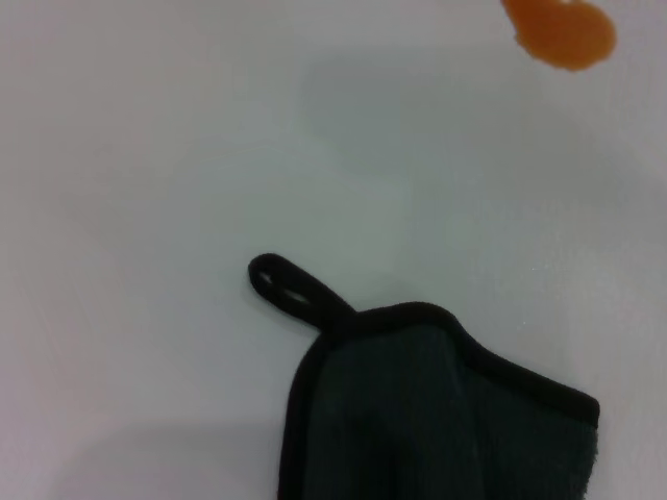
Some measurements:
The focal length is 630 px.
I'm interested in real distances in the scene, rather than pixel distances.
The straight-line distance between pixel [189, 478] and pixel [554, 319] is 5.3 in.
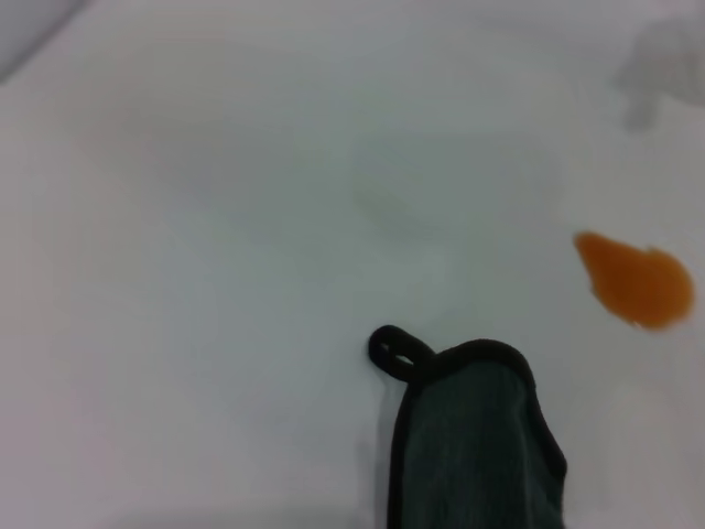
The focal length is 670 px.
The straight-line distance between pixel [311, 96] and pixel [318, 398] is 6.5 in.
